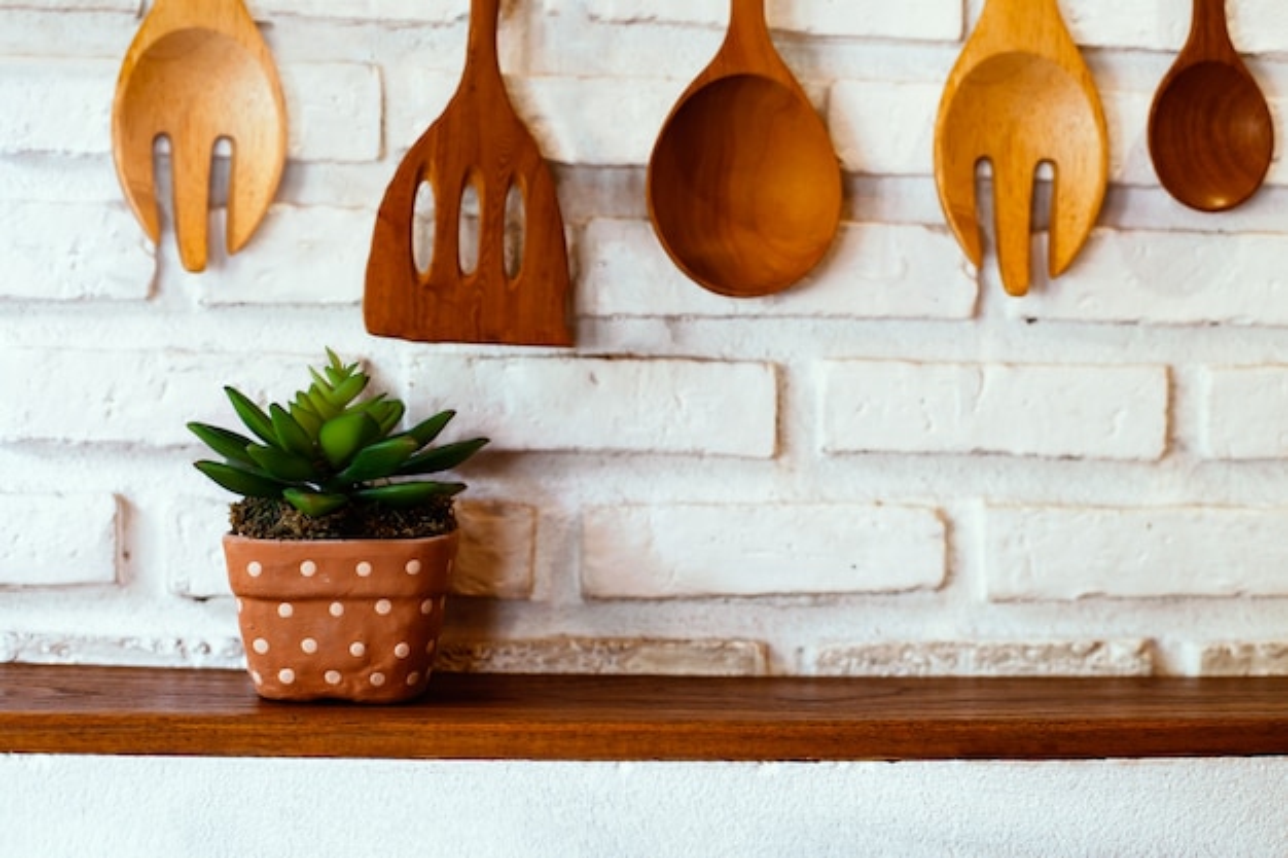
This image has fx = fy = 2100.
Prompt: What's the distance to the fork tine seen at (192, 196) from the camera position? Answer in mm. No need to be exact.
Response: 965mm.

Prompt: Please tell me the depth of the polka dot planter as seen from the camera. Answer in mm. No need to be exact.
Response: 898mm.

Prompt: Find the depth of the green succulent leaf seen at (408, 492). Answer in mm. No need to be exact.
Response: 907mm.

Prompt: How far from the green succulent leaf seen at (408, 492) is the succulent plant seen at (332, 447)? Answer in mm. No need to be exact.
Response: 38mm.

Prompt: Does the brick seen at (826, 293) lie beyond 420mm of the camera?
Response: Yes.

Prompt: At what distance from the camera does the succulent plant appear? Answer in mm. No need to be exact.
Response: 901mm.

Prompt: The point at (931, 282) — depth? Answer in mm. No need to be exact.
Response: 998mm.

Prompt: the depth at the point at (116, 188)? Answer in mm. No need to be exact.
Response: 973mm.

